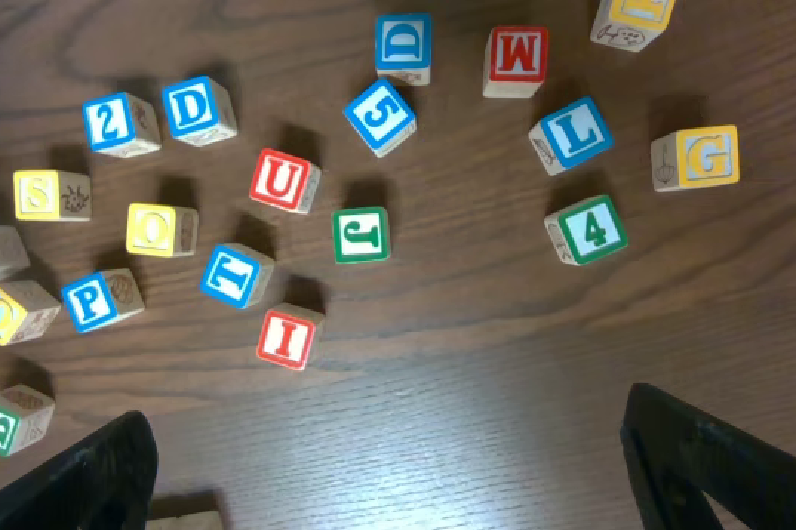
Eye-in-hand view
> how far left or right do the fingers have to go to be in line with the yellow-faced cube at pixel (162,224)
Measured left/right from the fingertips, the yellow-faced cube at pixel (162,224) sits 13 centimeters left.
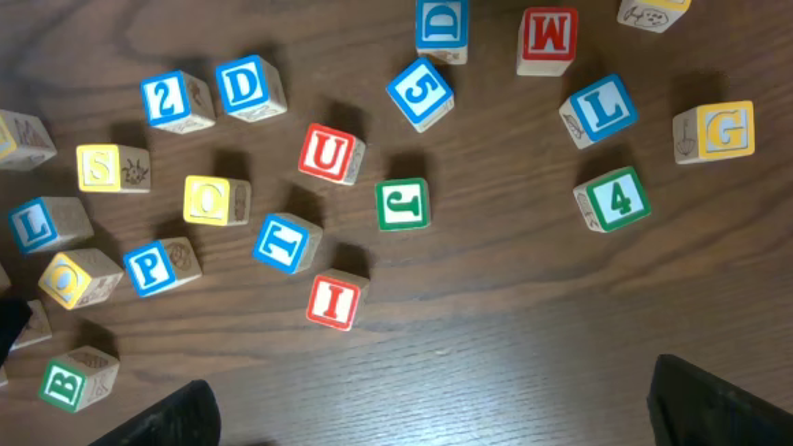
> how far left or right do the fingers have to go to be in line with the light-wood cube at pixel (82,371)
Measured left/right from the fingertips, the light-wood cube at pixel (82,371) sits 23 centimeters left.
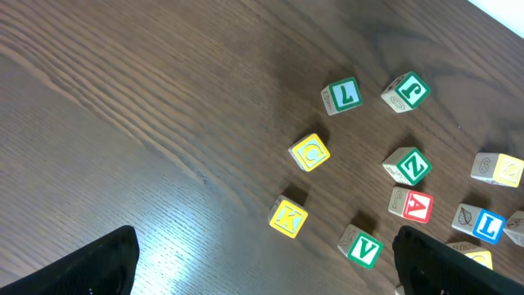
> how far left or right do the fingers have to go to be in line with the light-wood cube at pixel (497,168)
Measured left/right from the fingertips, the light-wood cube at pixel (497,168) sits 25 centimeters right.
